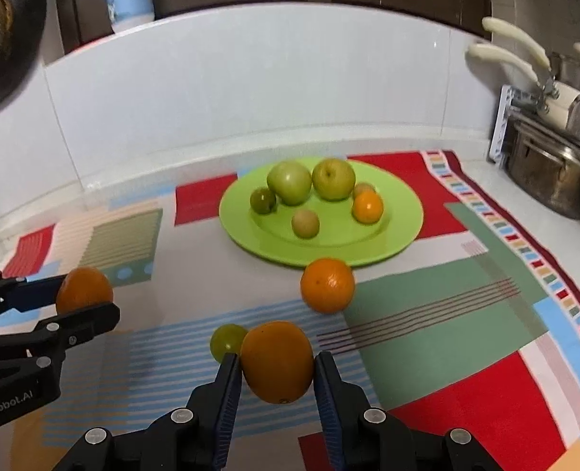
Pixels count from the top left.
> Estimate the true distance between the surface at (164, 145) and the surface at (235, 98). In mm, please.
approx 115 mm
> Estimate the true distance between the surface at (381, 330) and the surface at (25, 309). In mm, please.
approx 246 mm
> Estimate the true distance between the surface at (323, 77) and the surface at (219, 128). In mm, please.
approx 158 mm
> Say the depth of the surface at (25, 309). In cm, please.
Roughly 12 cm.
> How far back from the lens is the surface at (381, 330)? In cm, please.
It's roughly 20 cm from the lens.
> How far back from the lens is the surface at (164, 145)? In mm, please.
Depth: 365 mm.
